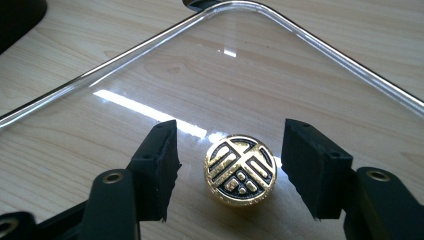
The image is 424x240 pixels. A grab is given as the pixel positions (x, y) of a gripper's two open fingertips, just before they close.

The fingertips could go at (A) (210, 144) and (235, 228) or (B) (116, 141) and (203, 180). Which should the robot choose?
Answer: A

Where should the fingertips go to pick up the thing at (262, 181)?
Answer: [[187, 160], [288, 198]]

